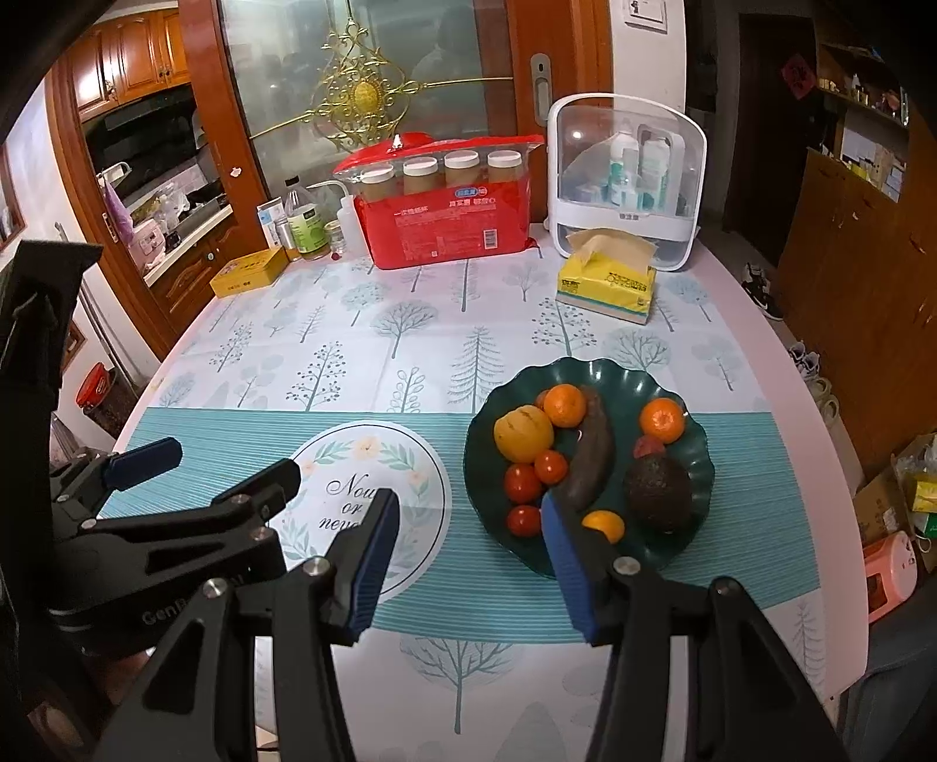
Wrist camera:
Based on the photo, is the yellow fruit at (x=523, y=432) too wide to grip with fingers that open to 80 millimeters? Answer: nope
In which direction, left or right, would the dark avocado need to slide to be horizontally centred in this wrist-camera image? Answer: left
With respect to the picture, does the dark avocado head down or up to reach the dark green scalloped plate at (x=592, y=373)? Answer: up
